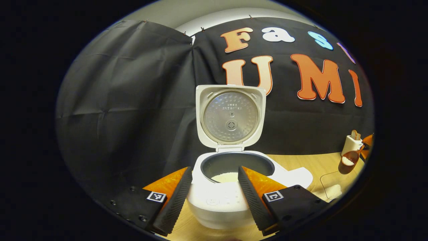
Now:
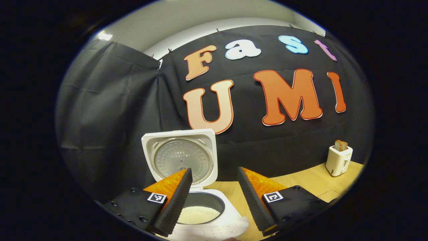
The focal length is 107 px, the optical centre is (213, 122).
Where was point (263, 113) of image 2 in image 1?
[298, 87]
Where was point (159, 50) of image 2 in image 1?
[191, 28]
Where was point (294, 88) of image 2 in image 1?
[324, 73]
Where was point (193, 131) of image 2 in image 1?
[247, 86]
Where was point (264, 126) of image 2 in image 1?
[299, 99]
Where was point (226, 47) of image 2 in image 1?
[263, 30]
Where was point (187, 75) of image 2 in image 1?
[226, 48]
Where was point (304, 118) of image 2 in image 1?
[330, 100]
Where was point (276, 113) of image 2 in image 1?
[309, 90]
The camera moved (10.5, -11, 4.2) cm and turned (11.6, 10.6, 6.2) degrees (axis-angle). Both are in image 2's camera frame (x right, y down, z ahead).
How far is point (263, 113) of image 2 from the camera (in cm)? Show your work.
Same point in image 1: (298, 87)
Lens distortion: too large to triangulate
Depth: about 49.6 cm
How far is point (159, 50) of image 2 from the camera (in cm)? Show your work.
Same point in image 1: (191, 28)
Lens distortion: too large to triangulate
Depth: about 96.3 cm
